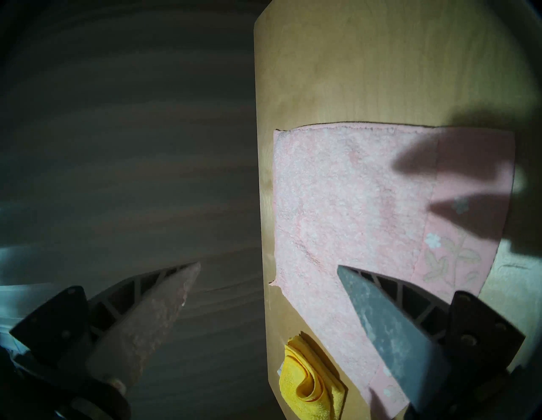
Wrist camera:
Question: Which is closer: the surface at (255, 367), the surface at (185, 315)?
Answer: Of the surface at (255, 367) and the surface at (185, 315), nearest the camera position is the surface at (185, 315).

Question: Which is closer: the surface at (417, 30), the surface at (188, 405)?
Answer: Of the surface at (417, 30) and the surface at (188, 405), nearest the camera position is the surface at (417, 30).

Question: Which is closer: the surface at (226, 384), the surface at (292, 9)?
Answer: Of the surface at (226, 384) and the surface at (292, 9), nearest the camera position is the surface at (292, 9).

Question: I'd like the distance from the camera to the surface at (192, 348).
Answer: The depth of the surface at (192, 348) is 1.27 m.

Question: What is the Euclidean distance between the surface at (292, 9) and the surface at (192, 348)?
Answer: A string stretched from the surface at (292, 9) to the surface at (192, 348) would measure 1.68 m.

Question: How far apart, point to point, are the surface at (185, 315) and the surface at (255, 367)?
Answer: The actual distance between the surface at (185, 315) and the surface at (255, 367) is close to 0.89 m.

